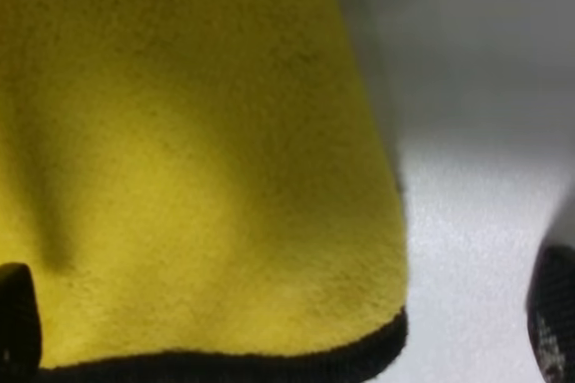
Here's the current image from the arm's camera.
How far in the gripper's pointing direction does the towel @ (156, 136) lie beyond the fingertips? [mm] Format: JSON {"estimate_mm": 14}
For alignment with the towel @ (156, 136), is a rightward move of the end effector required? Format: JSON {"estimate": false}
